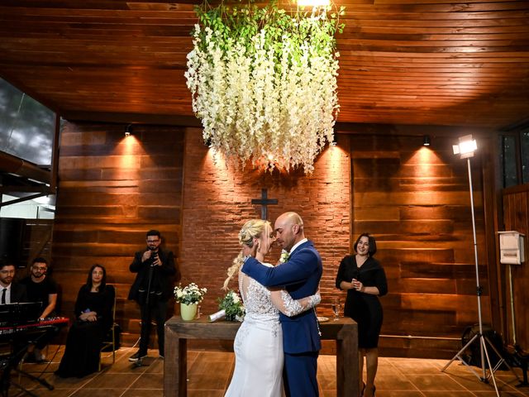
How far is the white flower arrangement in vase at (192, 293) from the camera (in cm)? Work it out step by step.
Edge pixels: (173, 293), (207, 291)
Real size ≈ 30.8 cm
Size in pixels = √((207 − 173)² + (293 − 291)²) = 34 px
Focal length ≈ 420 px
Depth = focal length × real size / size in pixels = 420 × 30.8 / 34 = 380.5 cm
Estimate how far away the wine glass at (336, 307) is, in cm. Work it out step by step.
Edge pixels: (335, 298), (337, 319)
Real size ≈ 19.6 cm
Size in pixels = √((337 − 335)² + (319 − 298)²) = 21 px
Depth = focal length × real size / size in pixels = 420 × 19.6 / 21 = 392.0 cm
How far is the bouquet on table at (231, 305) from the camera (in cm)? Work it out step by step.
Edge pixels: (231, 289), (231, 320)
Real size ≈ 27.1 cm
Size in pixels = 320 − 289 = 31 px
Depth = focal length × real size / size in pixels = 420 × 27.1 / 31 = 367.2 cm
